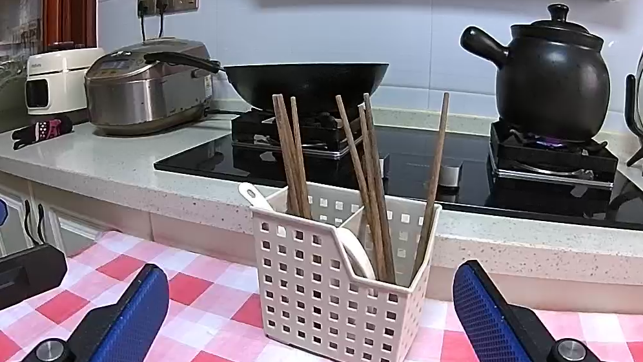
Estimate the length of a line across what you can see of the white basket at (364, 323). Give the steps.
Real size ≈ 16.2 cm
Opposite edges: (321, 355), (349, 189)
Size in the image = √((349 − 321)² + (355 − 189)²) = 168 px
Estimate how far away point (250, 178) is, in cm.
56.1
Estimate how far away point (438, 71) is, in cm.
91.9
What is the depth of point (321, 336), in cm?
34.2
